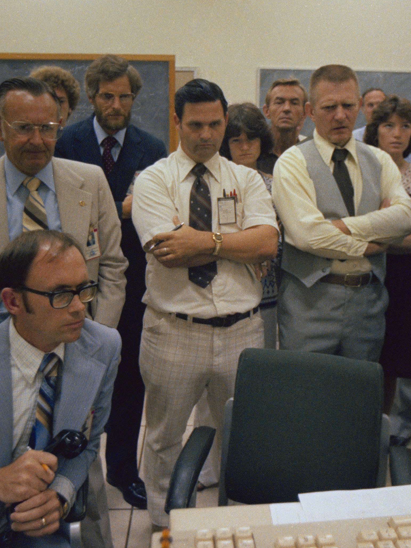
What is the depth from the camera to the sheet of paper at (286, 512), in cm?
96.7
